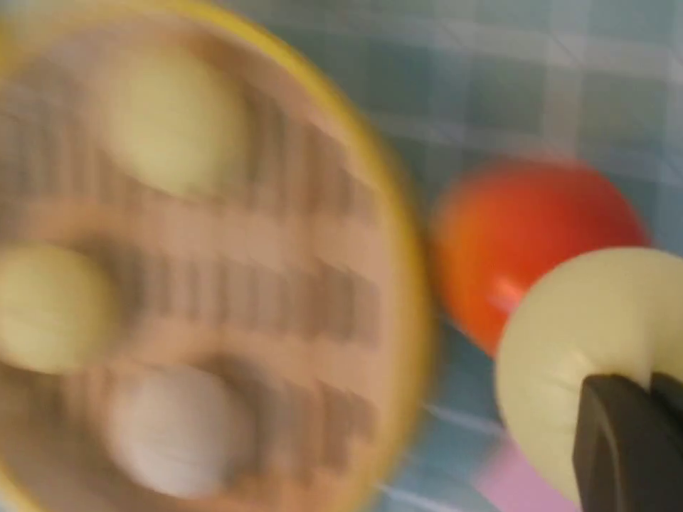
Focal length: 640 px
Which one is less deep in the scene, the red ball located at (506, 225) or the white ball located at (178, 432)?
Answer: red ball
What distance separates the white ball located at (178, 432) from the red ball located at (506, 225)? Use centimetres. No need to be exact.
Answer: 15
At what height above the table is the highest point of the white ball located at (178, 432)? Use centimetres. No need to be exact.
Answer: 6
